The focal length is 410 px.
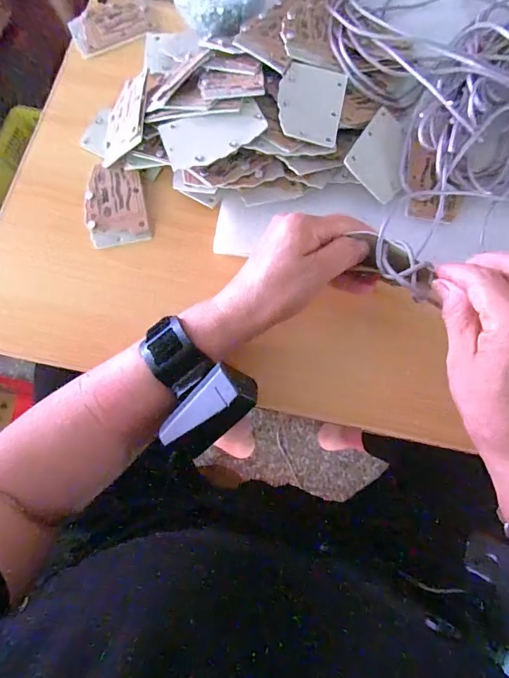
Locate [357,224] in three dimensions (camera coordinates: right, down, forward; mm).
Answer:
(74, -82, 291)

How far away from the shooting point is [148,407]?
290 mm

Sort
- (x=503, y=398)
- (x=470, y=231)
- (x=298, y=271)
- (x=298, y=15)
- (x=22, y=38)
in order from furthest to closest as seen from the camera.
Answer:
(x=22, y=38) → (x=298, y=15) → (x=470, y=231) → (x=298, y=271) → (x=503, y=398)

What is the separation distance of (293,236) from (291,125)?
4.96 inches

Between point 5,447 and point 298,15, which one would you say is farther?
point 298,15

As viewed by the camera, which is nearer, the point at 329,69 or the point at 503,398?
the point at 503,398

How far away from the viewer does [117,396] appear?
28.6 cm

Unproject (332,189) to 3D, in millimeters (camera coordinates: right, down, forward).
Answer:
(68, -130, 354)

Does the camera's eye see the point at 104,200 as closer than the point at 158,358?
No

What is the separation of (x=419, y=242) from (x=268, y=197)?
135 millimetres

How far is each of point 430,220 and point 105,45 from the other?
375 millimetres

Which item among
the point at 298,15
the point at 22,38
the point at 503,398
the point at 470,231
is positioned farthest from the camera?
the point at 22,38

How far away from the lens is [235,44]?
0.355 m

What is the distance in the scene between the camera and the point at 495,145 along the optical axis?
37.2 cm

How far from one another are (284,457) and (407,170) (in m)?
0.781

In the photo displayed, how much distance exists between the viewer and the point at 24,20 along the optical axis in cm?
114.5

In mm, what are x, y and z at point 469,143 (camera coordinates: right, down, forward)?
(181, -166, 343)

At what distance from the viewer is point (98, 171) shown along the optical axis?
15.10 inches

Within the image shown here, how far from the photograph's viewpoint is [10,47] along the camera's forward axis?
3.849 feet

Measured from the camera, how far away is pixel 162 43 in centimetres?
41.8

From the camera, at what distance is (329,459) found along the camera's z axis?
993 millimetres

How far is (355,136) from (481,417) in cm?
24.8

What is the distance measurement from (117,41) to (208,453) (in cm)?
82.9
